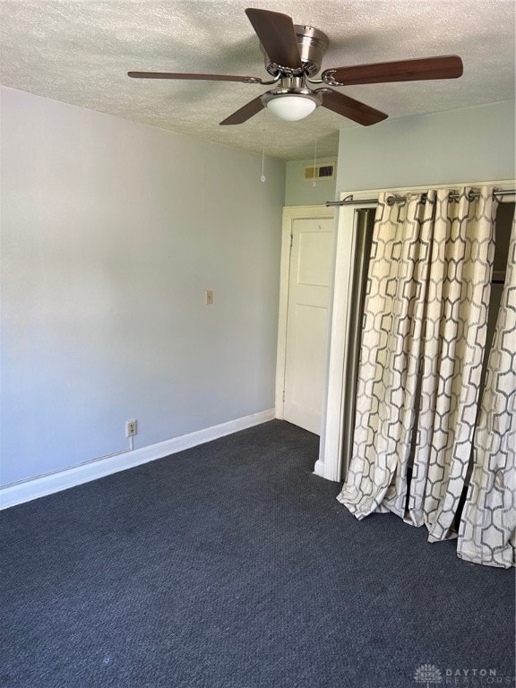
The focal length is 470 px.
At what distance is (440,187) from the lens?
8.63ft

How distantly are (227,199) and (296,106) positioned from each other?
2130mm

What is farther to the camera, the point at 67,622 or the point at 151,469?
the point at 151,469

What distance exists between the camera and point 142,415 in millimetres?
3490

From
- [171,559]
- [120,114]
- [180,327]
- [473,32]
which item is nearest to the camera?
[473,32]

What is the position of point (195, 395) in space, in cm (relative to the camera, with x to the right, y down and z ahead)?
(-51, 42, 384)

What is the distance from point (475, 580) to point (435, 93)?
244 cm

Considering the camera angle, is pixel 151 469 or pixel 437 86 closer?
pixel 437 86

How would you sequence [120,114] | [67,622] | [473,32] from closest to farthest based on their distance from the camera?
[473,32]
[67,622]
[120,114]

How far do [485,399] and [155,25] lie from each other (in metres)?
2.29

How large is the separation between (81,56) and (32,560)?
243cm

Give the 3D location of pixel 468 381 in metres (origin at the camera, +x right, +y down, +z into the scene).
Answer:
(1.12, 0.20, 2.47)

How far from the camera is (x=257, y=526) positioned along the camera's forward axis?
2.76 meters

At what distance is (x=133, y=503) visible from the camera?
296 cm

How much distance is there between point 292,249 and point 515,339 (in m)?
2.33

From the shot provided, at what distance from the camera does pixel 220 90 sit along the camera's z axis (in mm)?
2369

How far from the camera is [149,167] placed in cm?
324

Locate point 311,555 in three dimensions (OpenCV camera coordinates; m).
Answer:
(0.29, 1.14, 2.50)

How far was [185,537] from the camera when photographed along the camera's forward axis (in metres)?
2.63

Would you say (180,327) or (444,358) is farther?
(180,327)

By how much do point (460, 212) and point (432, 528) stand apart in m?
1.76

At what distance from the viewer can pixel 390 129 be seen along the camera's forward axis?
282cm

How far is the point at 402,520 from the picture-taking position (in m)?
2.83
